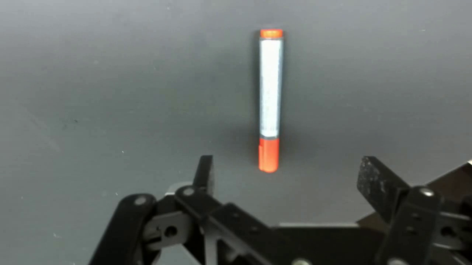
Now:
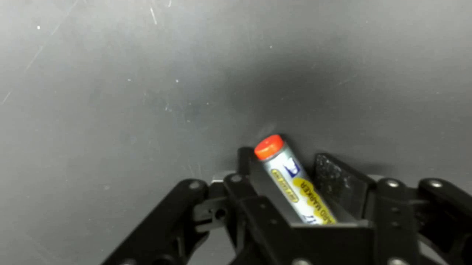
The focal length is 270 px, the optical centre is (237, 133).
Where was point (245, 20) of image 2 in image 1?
out of view
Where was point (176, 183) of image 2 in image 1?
[155, 61]
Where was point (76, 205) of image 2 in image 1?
[68, 76]
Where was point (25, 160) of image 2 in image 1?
[24, 30]
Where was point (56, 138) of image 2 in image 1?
[55, 12]
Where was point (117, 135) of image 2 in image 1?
[110, 14]
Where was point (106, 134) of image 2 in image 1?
[100, 13]
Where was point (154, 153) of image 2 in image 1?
[139, 33]
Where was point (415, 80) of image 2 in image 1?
out of view
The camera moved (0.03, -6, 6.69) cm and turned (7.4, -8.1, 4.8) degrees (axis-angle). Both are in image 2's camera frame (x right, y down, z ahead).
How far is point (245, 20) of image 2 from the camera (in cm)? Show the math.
Match in image 1: out of view, so can't triangulate
Estimated depth: about 13.9 cm
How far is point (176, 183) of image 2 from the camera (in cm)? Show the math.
Match in image 1: (155, 61)
Lens distortion: small
Corrected for the turn = (155, 61) rotated by (-7.4, 8.1, -4.8) degrees = (193, 104)
Shift in y = 104 - 183 = -79 px
Pixels from centre = 104 - 133 = -29 px
Depth = (focal length * move down - pixels from centre * move ahead) / shift = (270 * (-6) - (-29) * 6.69) / (-79) = (-1620 - (-194.01)) / (-79) = -1425.99 / (-79) = 18.1 cm
